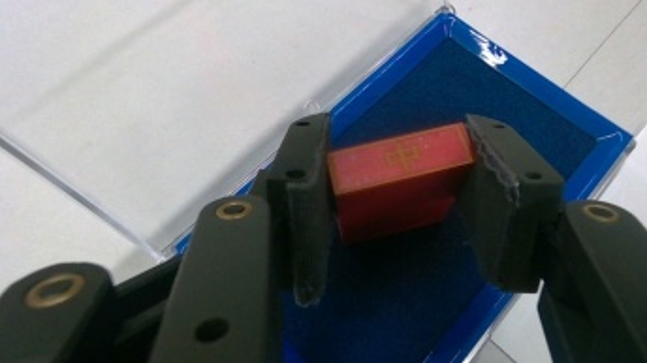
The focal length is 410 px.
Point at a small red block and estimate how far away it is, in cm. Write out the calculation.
Location: (399, 177)
Opposite edges: (336, 198), (472, 167)
Apparent span = sqrt((472 - 336)**2 + (198 - 167)**2) = 139 px
True span ~ 2.9 cm
Depth = focal length * true span / apparent span = 410 * 2.9 / 139 = 8.6 cm
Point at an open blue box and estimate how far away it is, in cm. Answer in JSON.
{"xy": [525, 104], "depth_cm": 14.4}
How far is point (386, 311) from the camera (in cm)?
11.6
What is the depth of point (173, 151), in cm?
15.1
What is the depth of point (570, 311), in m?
0.072
